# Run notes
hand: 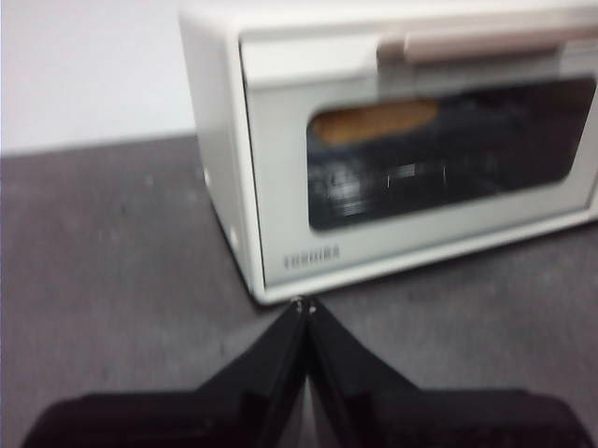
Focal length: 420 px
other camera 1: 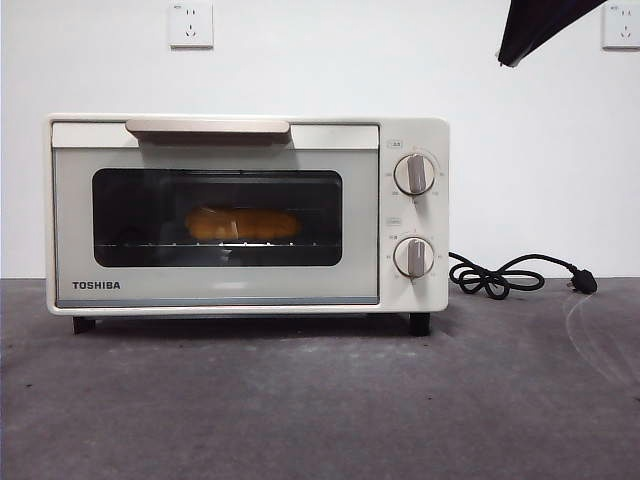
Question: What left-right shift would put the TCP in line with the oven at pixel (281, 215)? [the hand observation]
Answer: left by 1.6 centimetres

